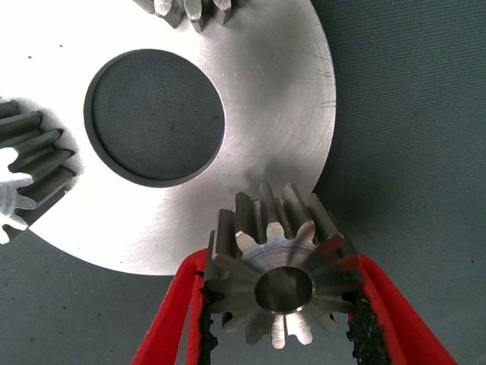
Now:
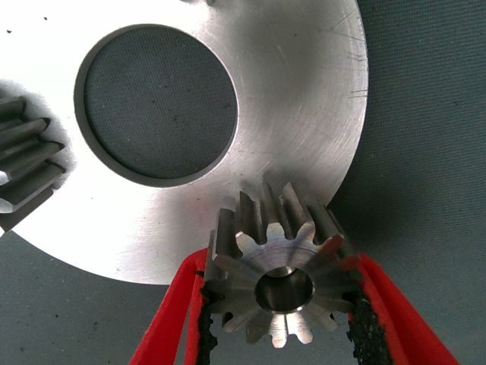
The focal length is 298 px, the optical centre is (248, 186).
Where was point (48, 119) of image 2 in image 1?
[62, 130]
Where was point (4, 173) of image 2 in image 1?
[30, 176]
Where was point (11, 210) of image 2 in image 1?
[34, 206]
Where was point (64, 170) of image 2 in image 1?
[74, 174]
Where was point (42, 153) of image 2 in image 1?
[57, 159]
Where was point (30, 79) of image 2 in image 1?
[46, 96]
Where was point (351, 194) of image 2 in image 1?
[327, 192]
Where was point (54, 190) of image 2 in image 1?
[65, 191]
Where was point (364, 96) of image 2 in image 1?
[333, 106]
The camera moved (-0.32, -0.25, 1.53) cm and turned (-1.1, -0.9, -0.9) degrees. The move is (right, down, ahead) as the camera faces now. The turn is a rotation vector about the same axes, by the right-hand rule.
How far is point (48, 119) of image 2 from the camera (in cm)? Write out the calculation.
Same point in image 1: (62, 130)
Lens distortion: small
Without the rotation = (62, 130) rotated by (1.1, 0.9, 0.9) degrees = (69, 122)
Disparity in x = 69 - 48 = 21 px
Pixels from centre = 69 - 248 = -179 px
Depth = (focal length * move right - pixels from centre * move ahead) / disparity = (298 * (-0.32) - (-179) * 1.53) / 21 = (-95.36 - (-273.87)) / 21 = 178.51 / 21 = 8.5 cm
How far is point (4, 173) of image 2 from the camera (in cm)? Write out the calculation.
Same point in image 1: (30, 176)
Lens distortion: small
Without the rotation = (30, 176) rotated by (1.1, 0.9, 0.9) degrees = (37, 167)
Disparity in x = 37 - 4 = 33 px
Pixels from centre = 37 - 248 = -211 px
Depth = (focal length * move right - pixels from centre * move ahead) / disparity = (298 * (-0.32) - (-211) * 1.53) / 33 = (-95.36 - (-322.83)) / 33 = 227.47 / 33 = 6.9 cm
